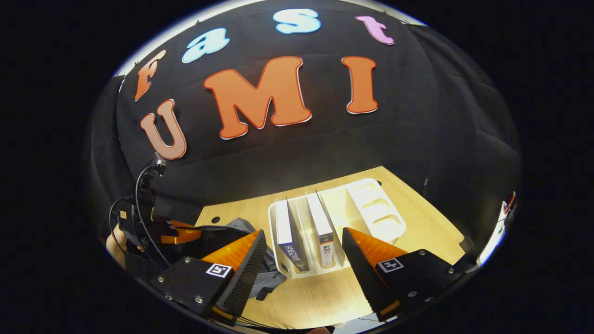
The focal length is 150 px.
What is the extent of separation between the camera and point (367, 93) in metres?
0.492

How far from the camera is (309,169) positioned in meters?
0.709

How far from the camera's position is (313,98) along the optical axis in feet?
1.605

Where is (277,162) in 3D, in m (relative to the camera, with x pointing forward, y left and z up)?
(0.655, 0.090, 0.041)

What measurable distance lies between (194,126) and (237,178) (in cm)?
33.8

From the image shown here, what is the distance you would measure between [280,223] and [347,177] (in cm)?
58.8

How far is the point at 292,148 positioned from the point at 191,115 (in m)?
0.452

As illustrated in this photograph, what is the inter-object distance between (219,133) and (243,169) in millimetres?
216

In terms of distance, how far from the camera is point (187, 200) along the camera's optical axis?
2.059ft

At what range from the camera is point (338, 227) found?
50.9 centimetres

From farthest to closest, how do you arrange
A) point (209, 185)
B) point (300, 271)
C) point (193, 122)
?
point (209, 185)
point (193, 122)
point (300, 271)

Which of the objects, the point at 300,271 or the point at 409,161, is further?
the point at 409,161

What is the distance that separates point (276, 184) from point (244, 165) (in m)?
0.199

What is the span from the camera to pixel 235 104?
1.473ft

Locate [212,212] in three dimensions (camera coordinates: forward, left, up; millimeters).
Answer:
(711, 479, -266)

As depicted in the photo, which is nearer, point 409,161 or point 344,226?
point 344,226

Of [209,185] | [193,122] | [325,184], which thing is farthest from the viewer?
[325,184]

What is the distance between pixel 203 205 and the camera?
27.42 inches

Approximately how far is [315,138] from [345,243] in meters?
0.535

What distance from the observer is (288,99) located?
18.66 inches

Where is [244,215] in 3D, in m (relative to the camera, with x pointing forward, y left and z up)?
(0.659, 0.255, -0.246)

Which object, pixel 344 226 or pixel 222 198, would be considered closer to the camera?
pixel 344 226

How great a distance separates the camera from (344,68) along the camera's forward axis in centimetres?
41.5
